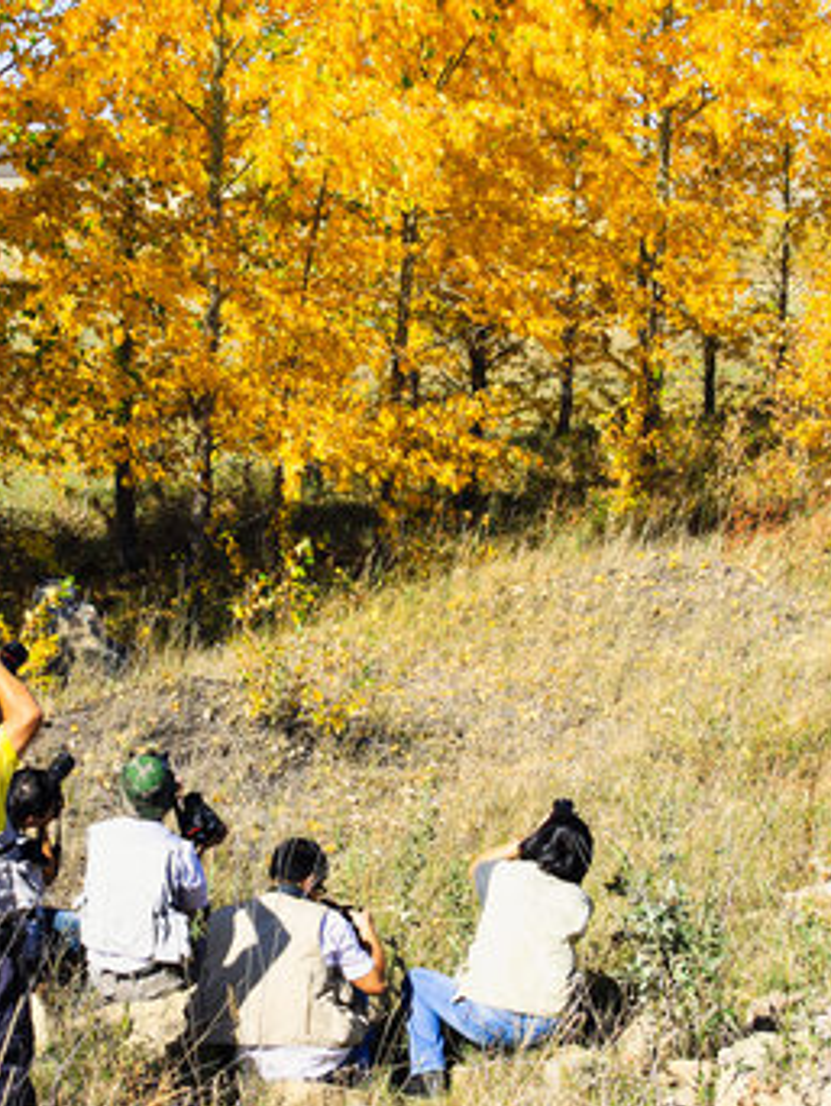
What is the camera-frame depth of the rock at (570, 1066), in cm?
374.0
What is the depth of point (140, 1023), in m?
4.03
